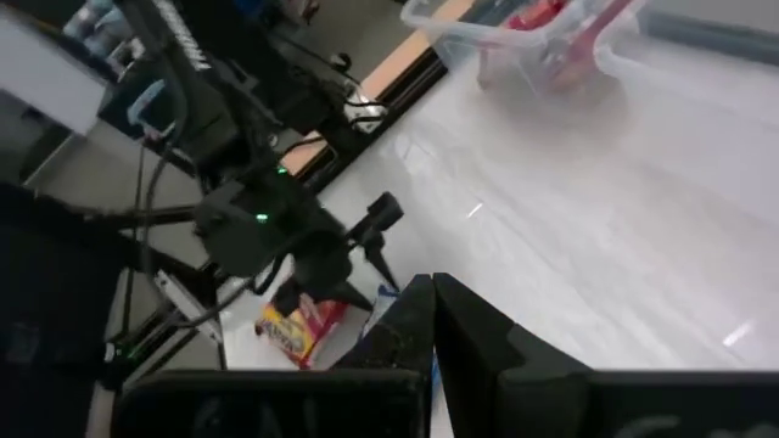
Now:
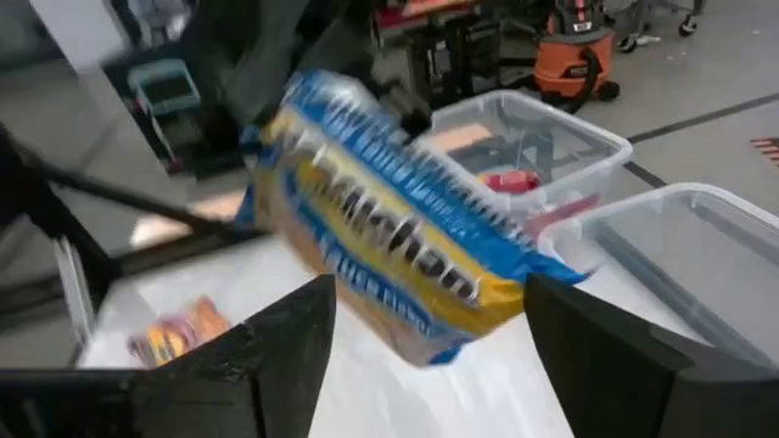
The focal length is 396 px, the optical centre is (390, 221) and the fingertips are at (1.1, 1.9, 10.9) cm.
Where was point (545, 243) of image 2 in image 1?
[603, 52]
